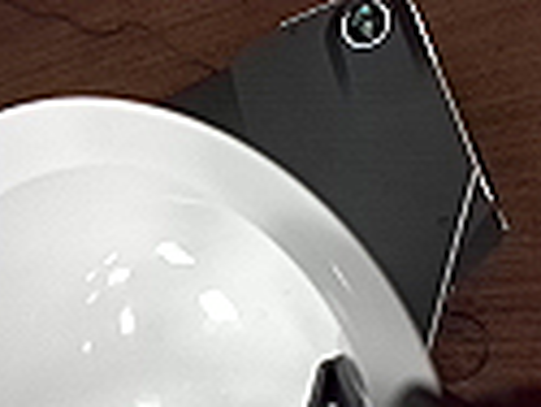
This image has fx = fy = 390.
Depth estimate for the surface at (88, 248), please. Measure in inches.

Somewhere near 6.5 in.

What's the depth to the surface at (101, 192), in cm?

Its depth is about 15.7 cm.

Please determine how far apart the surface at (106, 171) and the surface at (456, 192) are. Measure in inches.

That's roughly 12.6 in.

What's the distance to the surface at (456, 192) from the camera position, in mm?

I'd estimate 362 mm.

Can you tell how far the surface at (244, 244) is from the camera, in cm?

Roughly 15.8 cm.

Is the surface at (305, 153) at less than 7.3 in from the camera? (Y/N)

N

